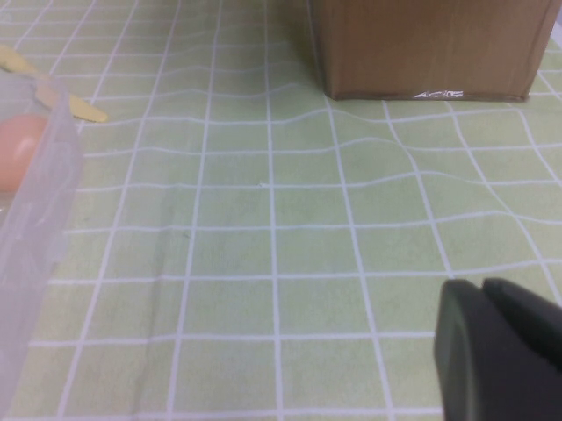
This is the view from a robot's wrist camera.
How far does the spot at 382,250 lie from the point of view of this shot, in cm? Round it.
Measured from the camera, the spot at 382,250 is 30 centimeters away.

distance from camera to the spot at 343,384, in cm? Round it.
The spot at 343,384 lies at roughly 24 centimeters from the camera.

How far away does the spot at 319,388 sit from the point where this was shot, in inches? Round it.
The depth of the spot at 319,388 is 9 inches.

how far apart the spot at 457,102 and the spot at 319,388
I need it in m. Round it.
The vector from the spot at 457,102 to the spot at 319,388 has a length of 0.28 meters.

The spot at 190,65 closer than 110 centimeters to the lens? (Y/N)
Y

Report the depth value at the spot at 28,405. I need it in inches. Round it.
The spot at 28,405 lies at roughly 10 inches from the camera.

